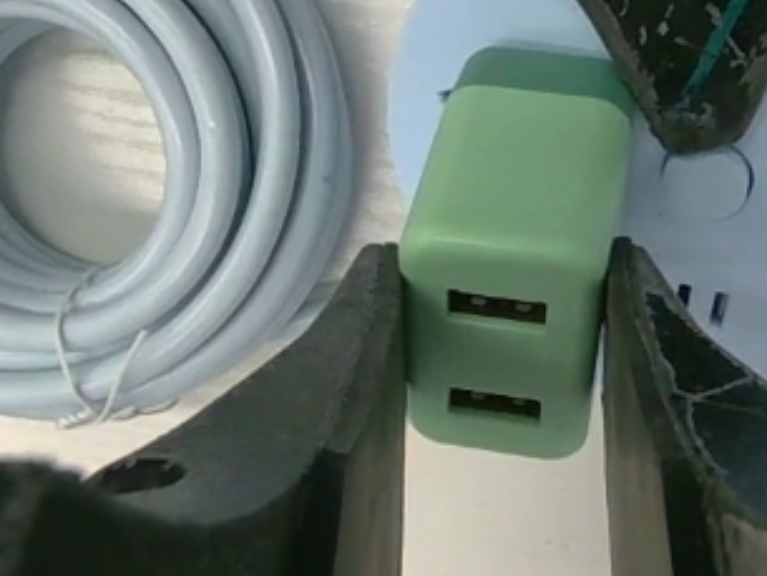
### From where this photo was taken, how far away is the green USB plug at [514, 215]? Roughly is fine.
13 centimeters

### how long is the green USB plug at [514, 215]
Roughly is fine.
6 centimeters

